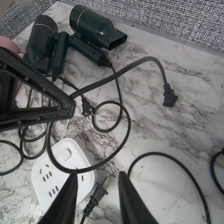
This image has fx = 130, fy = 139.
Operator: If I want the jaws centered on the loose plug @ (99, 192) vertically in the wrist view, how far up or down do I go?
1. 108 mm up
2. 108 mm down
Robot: 2. 108 mm down
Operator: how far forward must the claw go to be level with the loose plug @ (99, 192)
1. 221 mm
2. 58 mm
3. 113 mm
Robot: 2. 58 mm
